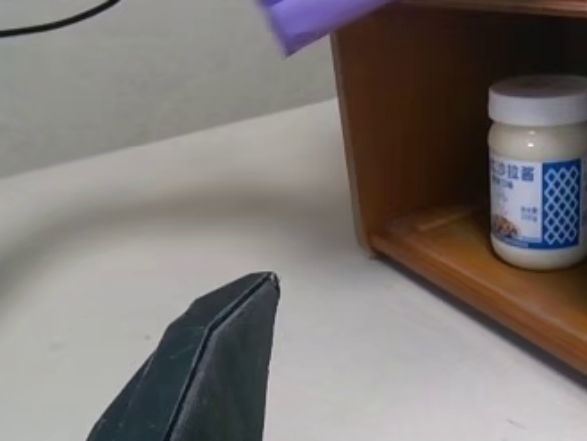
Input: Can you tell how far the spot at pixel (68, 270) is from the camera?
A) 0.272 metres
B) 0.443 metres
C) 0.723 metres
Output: B
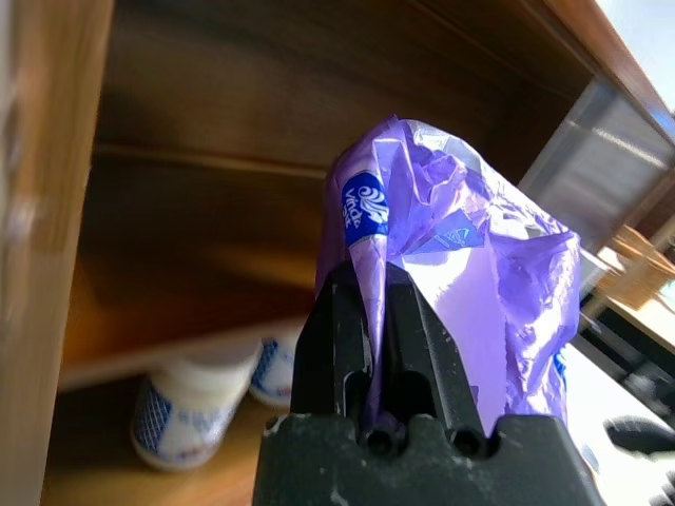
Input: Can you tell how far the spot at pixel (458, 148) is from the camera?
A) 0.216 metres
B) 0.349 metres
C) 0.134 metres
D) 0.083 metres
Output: C
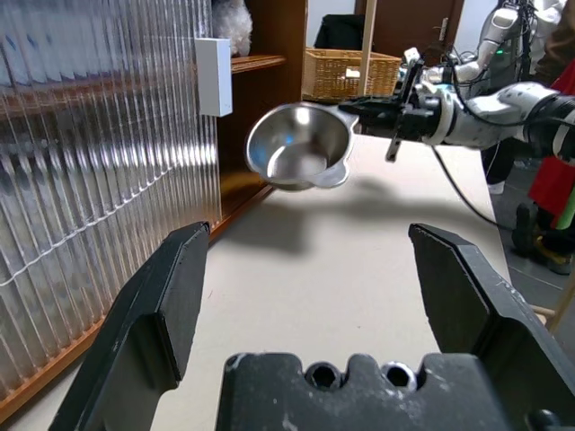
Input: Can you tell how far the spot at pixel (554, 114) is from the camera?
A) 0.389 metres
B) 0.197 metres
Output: A
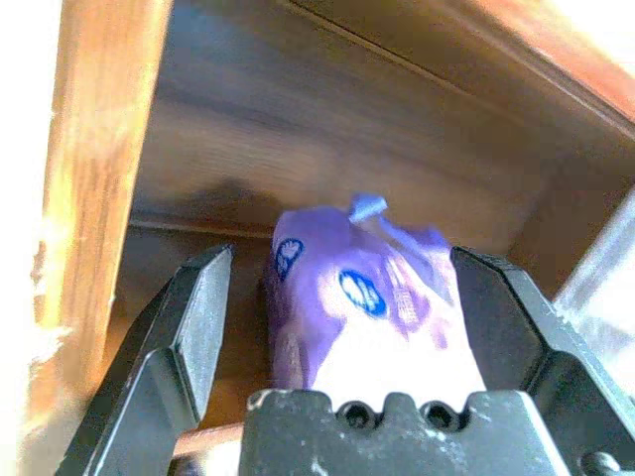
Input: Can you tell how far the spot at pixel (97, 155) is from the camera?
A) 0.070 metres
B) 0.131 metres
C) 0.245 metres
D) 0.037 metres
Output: A
